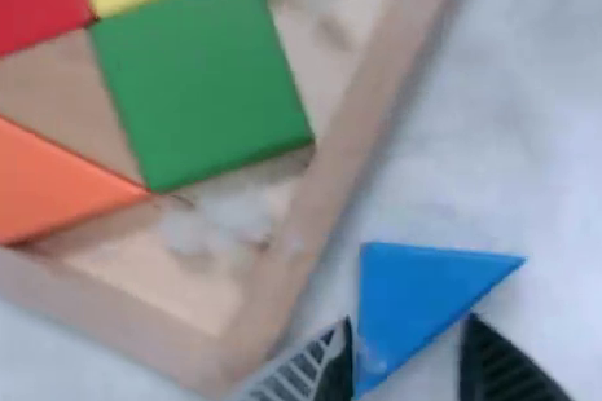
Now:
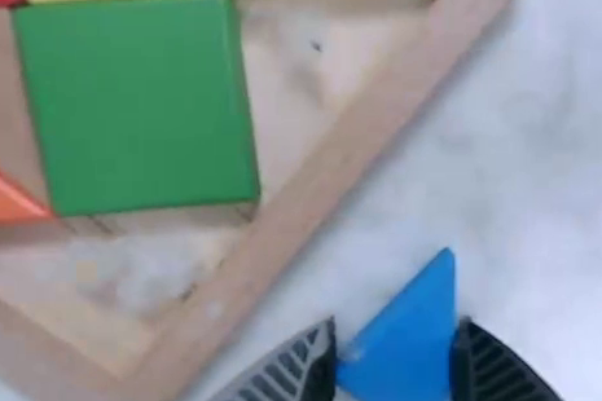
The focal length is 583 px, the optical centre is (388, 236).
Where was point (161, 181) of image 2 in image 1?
[226, 141]
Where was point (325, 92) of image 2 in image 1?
[348, 37]
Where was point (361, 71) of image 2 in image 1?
[374, 11]
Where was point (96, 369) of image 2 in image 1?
[199, 329]
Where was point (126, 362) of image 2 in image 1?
[223, 320]
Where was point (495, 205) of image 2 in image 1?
[519, 103]
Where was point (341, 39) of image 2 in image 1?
out of view
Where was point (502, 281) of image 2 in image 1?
[544, 172]
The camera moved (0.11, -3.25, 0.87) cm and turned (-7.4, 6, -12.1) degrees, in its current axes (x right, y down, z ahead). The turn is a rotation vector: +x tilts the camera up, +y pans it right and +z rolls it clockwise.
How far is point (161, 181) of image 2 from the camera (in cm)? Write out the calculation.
In image 1: (226, 141)
Lens distortion: small
Without the rotation = (226, 141) rotated by (7.4, -6, 12.1) degrees = (185, 16)
Disparity in y = 16 − 181 = -165 px
Pixels from centre = 16 − 236 = -220 px
Depth = (focal length × move down − pixels from centre × move ahead) ÷ disparity = (583 × (-3.25) − (-220) × 0.87) ÷ (-165) = (-1894.75 − (-191.4)) ÷ (-165) = -1703.35 ÷ (-165) = 10.3 cm
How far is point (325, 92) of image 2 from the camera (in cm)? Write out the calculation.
In image 1: (348, 37)
Lens distortion: small
Without the rotation = (348, 37) rotated by (7.4, -6, 12.1) degrees = (336, -64)
Disparity in y = -64 − 92 = -156 px
Pixels from centre = -64 − 236 = -300 px
Depth = (focal length × move down − pixels from centre × move ahead) ÷ disparity = (583 × (-3.25) − (-300) × 0.87) ÷ (-156) = (-1894.75 − (-261)) ÷ (-156) = -1633.75 ÷ (-156) = 10.5 cm
